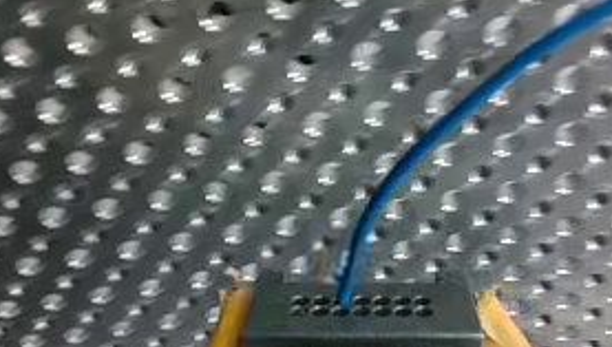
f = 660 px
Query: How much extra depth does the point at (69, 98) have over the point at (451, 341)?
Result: Approximately 10.6 cm
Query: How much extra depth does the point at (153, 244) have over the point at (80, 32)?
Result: Approximately 4.6 cm
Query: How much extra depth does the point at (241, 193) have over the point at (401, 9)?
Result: Approximately 4.0 cm
